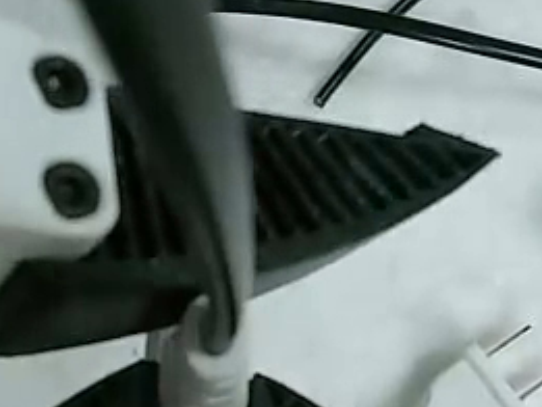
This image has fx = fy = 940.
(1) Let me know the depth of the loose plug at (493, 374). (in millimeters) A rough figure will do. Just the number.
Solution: 237
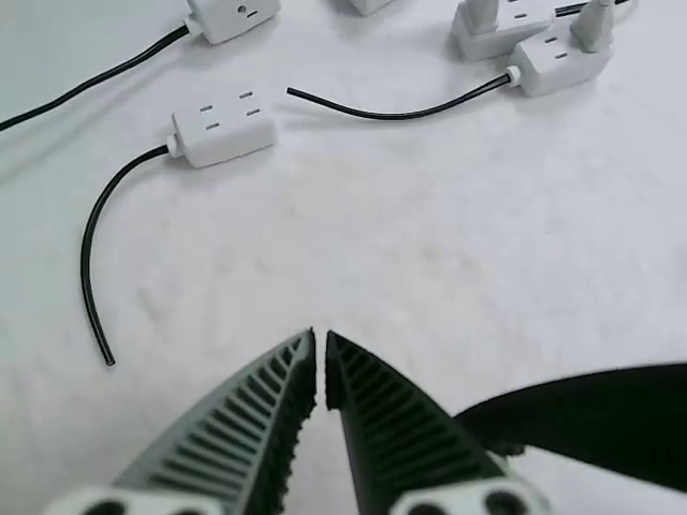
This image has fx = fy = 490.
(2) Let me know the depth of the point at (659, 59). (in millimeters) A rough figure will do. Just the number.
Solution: 238
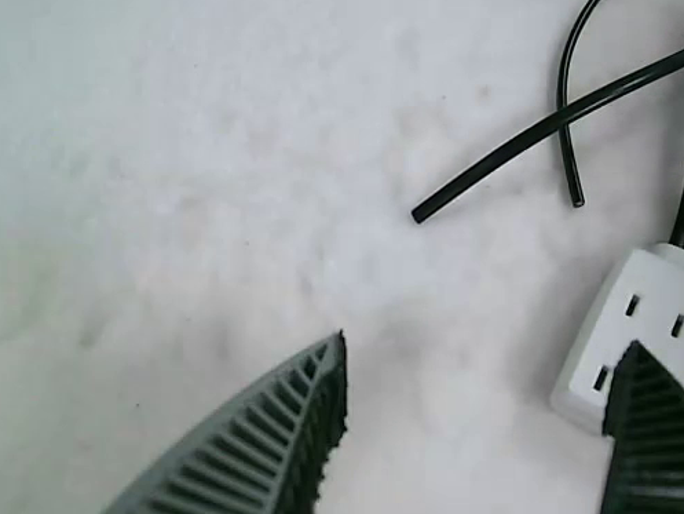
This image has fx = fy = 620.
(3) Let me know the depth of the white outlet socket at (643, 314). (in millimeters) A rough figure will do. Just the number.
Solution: 149
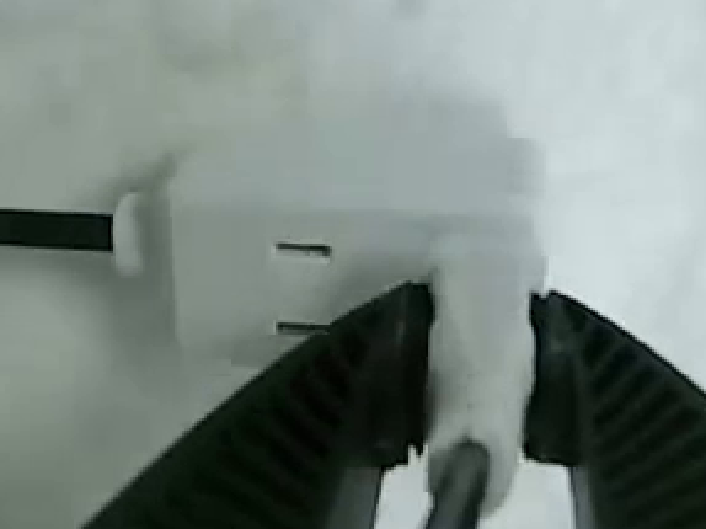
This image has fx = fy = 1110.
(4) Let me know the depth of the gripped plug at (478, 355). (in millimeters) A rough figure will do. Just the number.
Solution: 122
